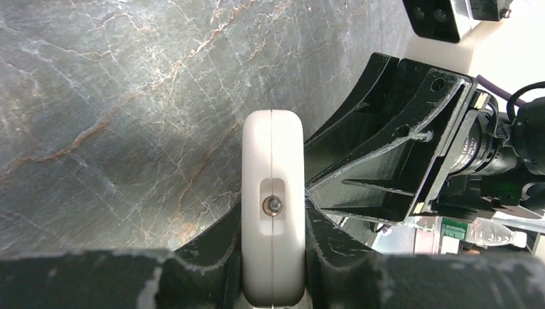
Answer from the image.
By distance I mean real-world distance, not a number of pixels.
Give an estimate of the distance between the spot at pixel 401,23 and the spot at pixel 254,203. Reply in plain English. Roughly 463 millimetres in a straight line.
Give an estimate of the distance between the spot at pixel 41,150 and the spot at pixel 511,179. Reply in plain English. Roughly 325 millimetres in a straight line.
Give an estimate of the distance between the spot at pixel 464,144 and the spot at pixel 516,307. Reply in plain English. Roughly 202 millimetres in a straight line.
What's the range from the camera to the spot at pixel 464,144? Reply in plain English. 202 millimetres or so.
